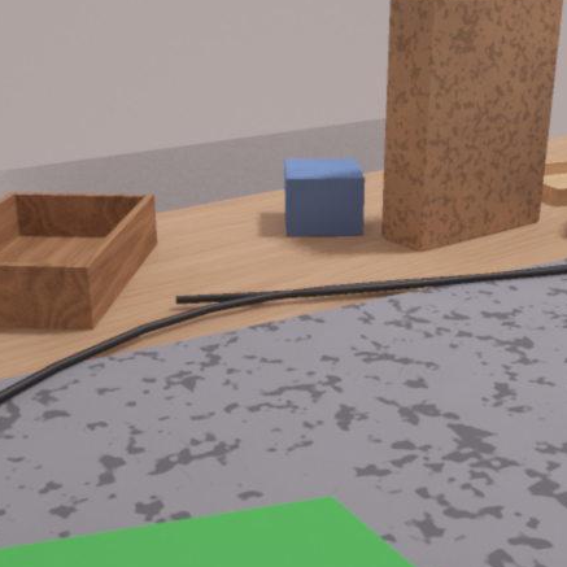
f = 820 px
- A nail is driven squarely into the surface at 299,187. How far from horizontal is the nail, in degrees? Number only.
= 0
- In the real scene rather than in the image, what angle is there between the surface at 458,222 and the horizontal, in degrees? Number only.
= 90
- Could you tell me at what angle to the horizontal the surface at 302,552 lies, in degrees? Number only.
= 13
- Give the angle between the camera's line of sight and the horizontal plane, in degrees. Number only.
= 20
